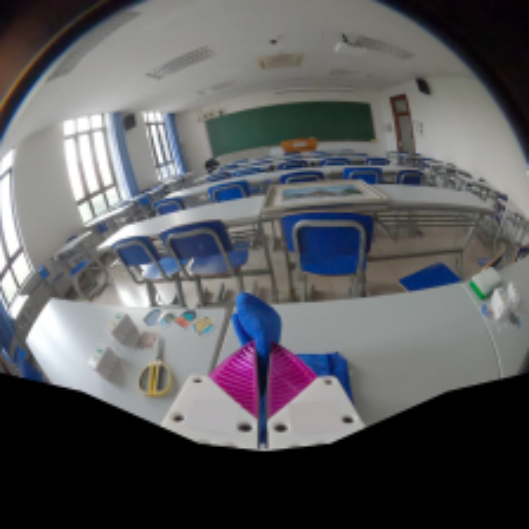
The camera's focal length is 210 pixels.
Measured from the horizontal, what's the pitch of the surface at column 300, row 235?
78°
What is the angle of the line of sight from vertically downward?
57°
